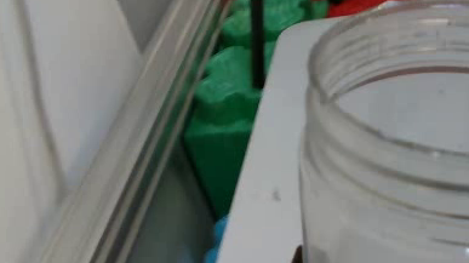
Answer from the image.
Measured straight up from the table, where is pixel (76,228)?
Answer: It's 0.0 cm up.
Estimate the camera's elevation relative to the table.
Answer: The camera is at 40.2 cm.
